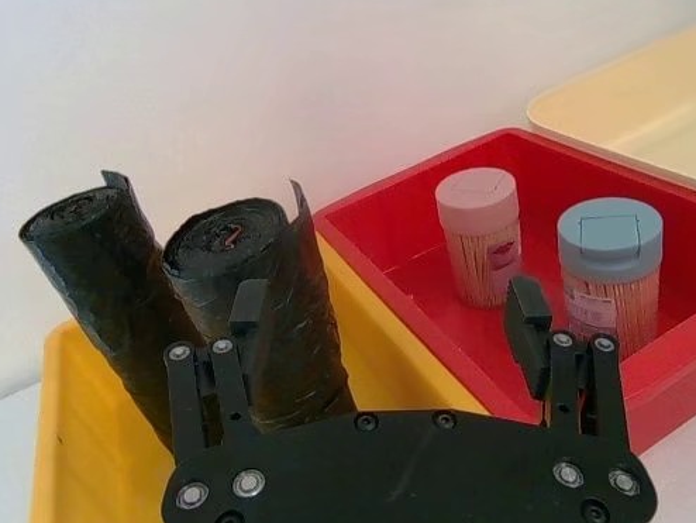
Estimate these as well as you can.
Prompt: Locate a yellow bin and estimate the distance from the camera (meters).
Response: (75, 468), 0.275 m

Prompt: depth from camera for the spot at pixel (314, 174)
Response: about 0.472 m

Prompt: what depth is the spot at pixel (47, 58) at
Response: about 0.368 m

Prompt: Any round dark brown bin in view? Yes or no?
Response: no

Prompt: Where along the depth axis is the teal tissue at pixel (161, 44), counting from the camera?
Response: not in frame

